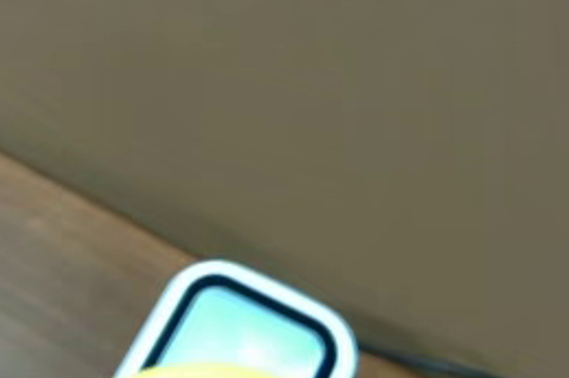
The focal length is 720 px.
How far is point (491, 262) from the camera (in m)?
0.34
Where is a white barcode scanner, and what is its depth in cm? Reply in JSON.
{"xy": [229, 317], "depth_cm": 31.3}
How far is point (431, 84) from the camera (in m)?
0.31
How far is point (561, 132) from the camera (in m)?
0.29
